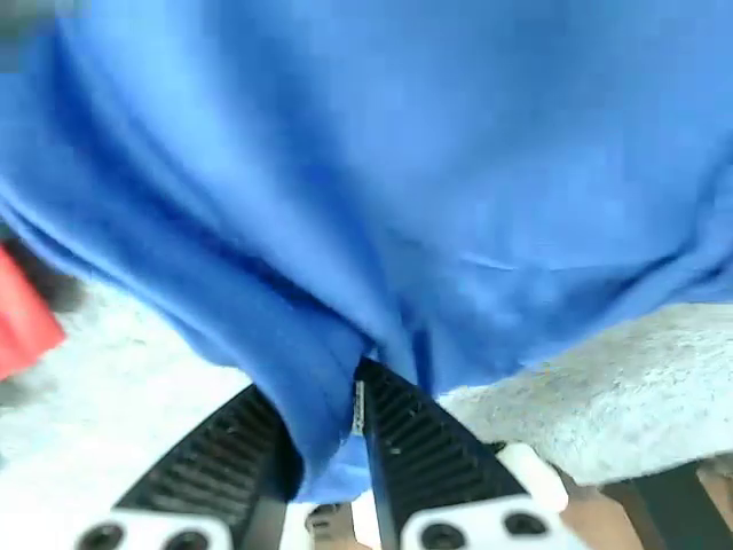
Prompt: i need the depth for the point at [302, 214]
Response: About 0.128 m.

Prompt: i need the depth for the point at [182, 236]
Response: About 0.127 m.

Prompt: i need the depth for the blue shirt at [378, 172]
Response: About 0.131 m.

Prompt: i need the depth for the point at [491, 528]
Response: About 0.073 m.

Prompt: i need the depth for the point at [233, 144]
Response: About 0.116 m.

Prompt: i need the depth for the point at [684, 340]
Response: About 0.207 m.

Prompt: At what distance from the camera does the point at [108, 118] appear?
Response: About 0.112 m.

